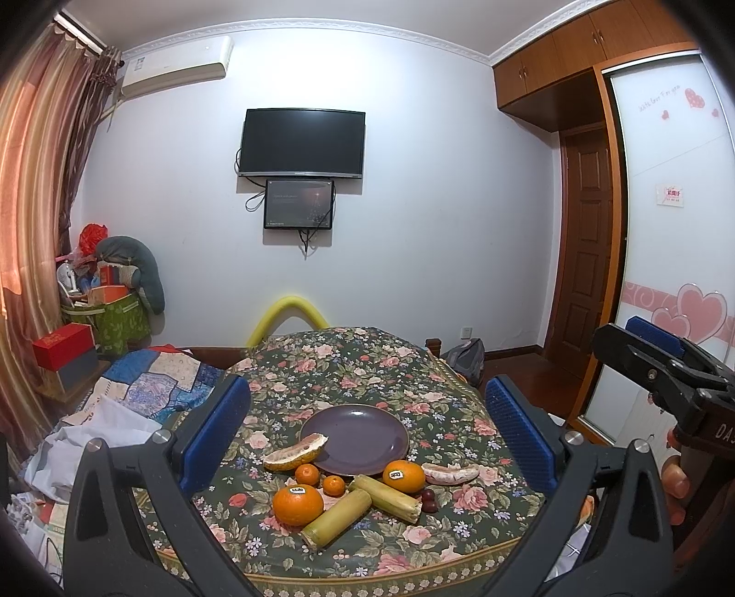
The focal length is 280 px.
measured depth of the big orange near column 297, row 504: 27 centimeters
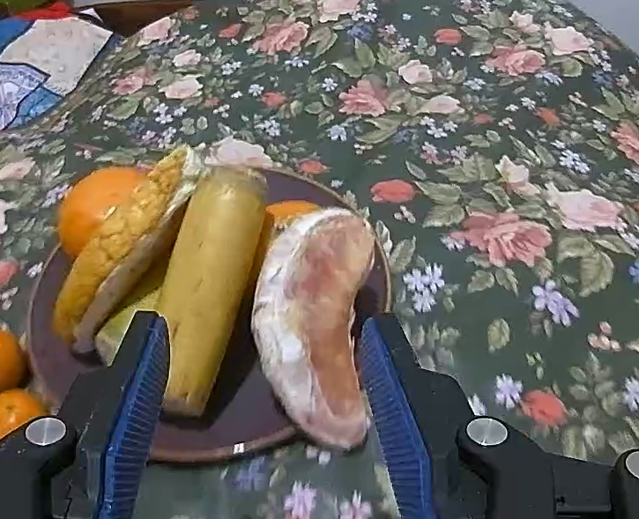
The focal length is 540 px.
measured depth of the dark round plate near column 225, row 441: 22 centimeters
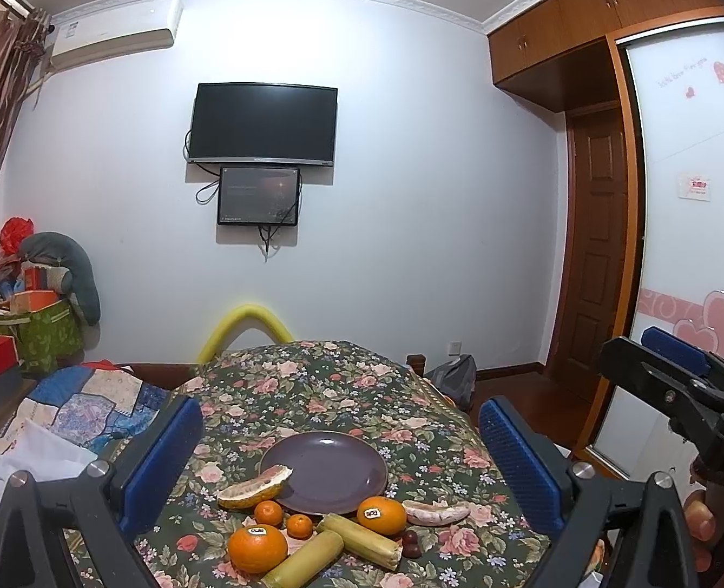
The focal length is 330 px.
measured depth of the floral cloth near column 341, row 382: 84 centimeters
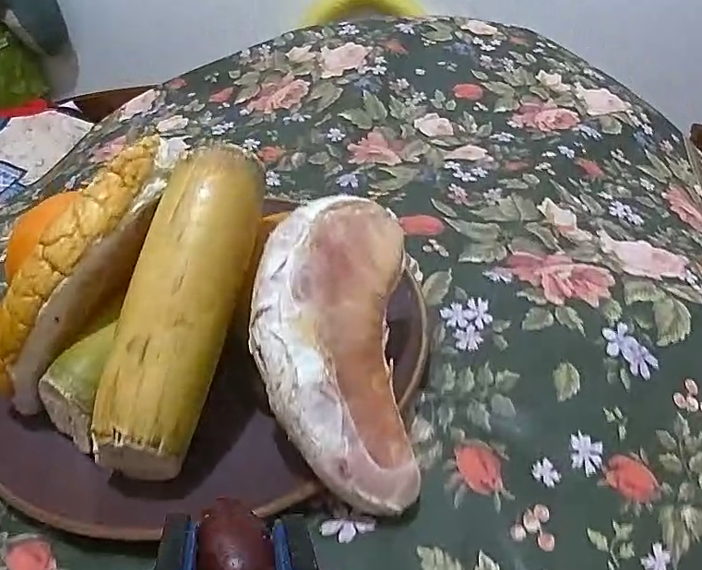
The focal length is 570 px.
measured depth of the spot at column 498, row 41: 58 centimeters
